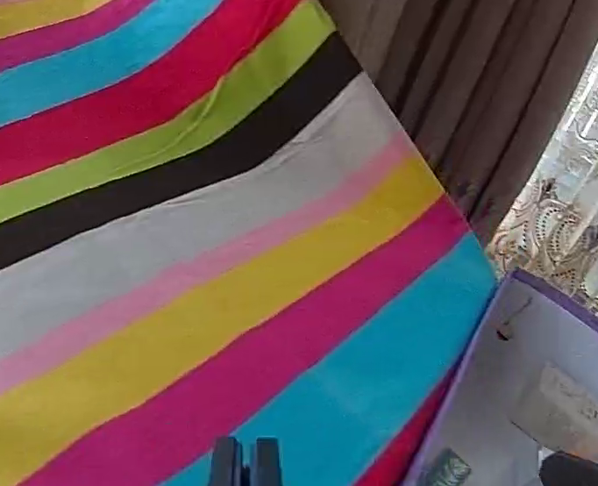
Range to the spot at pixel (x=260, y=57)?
47.6 cm.

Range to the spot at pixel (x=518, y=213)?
119.3 cm.

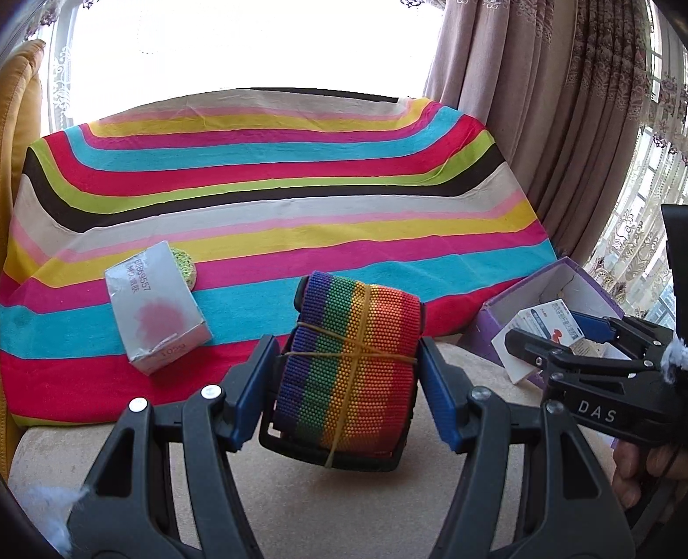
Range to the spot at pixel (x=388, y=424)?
8.7 cm.

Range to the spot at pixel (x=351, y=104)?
58.1 cm.

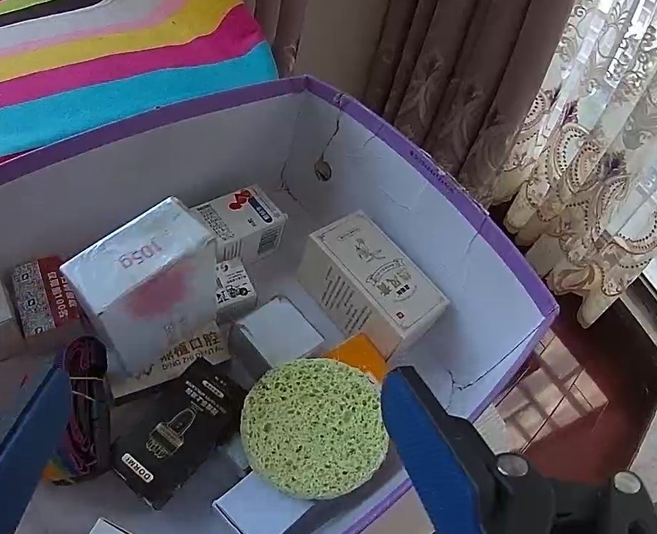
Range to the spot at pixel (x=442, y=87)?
84.5 cm.

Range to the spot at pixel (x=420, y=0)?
76.5 cm.

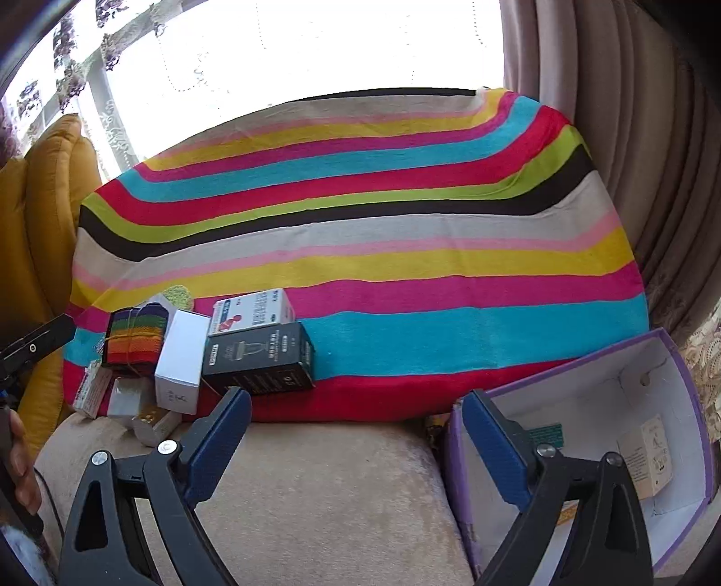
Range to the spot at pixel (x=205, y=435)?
7.3 cm.

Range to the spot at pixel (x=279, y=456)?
15.9 cm.

